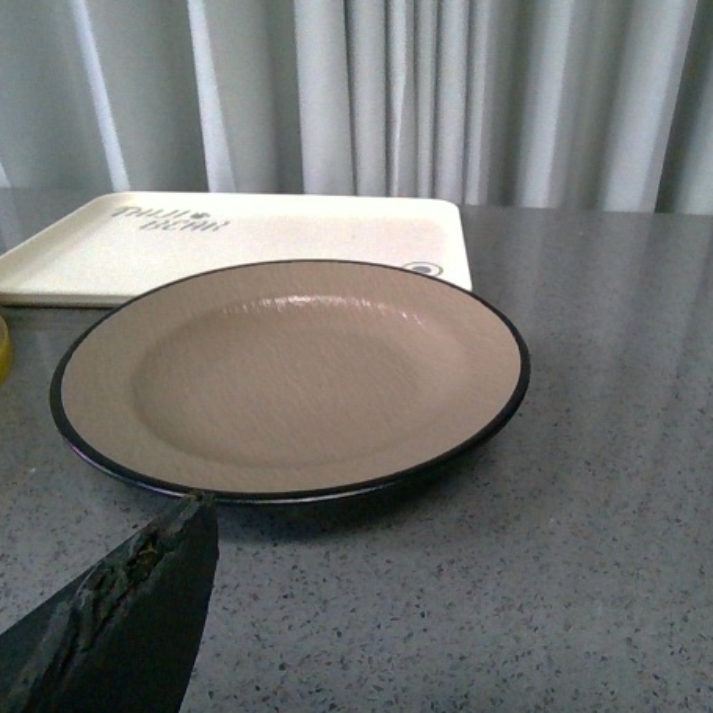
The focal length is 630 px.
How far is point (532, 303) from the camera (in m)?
0.480
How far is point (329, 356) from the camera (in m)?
0.349
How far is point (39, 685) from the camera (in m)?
0.062
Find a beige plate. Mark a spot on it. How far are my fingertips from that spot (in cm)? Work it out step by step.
Where the fingertips would meet: pixel (455, 511), depth ≈ 10.0 cm
Beige plate: pixel (278, 380), depth ≈ 33.1 cm
Forward = object depth − fingertip depth = 33.1 − 10.0 = 23.1 cm
Right of the fingertips ≈ -7.6 cm
Down from the fingertips ≈ -1.8 cm
Distance = √(forward² + right² + down²) = √(23.1² + (-7.6)² + (-1.8)²) = 24.4 cm
